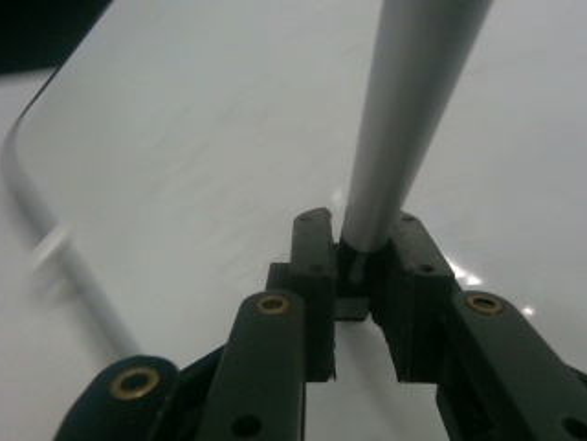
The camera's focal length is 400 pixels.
Next, the distance between the spot at pixel (x=136, y=201) and the spot at pixel (x=562, y=329).
[A] 30 cm
[B] 17 cm
[B]
Next, the distance between the spot at pixel (x=239, y=219) and the spot at pixel (x=459, y=335).
[A] 10 cm
[B] 18 cm
[C] 31 cm
[A]
Next, the distance between the spot at pixel (x=43, y=335) and the spot at pixel (x=507, y=241).
[A] 41 cm
[B] 83 cm
[C] 20 cm
[C]
I'd like the distance from the camera to the spot at pixel (x=239, y=219).
[A] 7 cm
[B] 15 cm
[C] 32 cm
[B]
What depth does the camera see the spot at pixel (x=507, y=241) at?
[A] 7 cm
[B] 10 cm
[B]
How far does the camera sit from the spot at pixel (x=459, y=335)?
[A] 7 cm
[B] 12 cm
[C] 21 cm
[D] 4 cm
[A]
